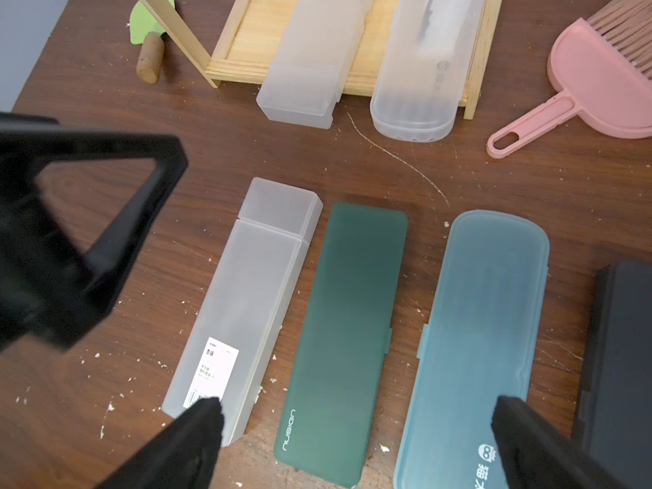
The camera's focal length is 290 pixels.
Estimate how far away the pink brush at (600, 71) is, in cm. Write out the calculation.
Actual span: about 12.1 cm
Edges: (573, 23), (639, 138)
Span in pixels = sqrt((639 - 573)^2 + (138 - 23)^2) = 133 px
Depth = focal length * actual span / span in pixels = 290 * 12.1 / 133 = 26.4 cm
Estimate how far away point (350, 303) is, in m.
0.246
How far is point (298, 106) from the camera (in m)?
0.281
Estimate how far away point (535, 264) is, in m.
0.229
